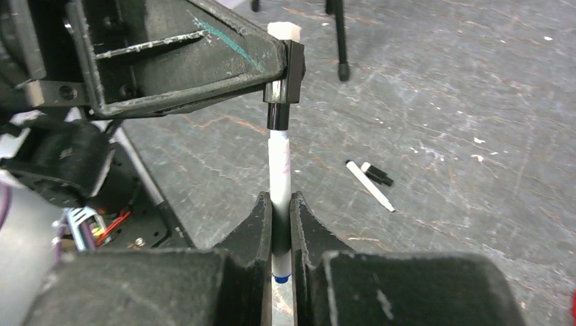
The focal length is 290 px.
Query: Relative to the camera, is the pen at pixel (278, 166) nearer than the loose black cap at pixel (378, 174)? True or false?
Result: true
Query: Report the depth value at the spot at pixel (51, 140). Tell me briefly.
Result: From the viewpoint of this photo, the spot at pixel (51, 140) is 29.8cm away.
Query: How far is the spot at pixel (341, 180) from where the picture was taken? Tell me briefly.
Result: From where the picture was taken, the spot at pixel (341, 180) is about 36.8cm away.
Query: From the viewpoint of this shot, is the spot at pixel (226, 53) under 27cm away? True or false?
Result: true
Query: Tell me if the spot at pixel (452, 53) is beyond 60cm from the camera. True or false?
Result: false
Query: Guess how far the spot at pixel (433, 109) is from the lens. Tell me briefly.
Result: The spot at pixel (433, 109) has a depth from the camera of 39.0cm.
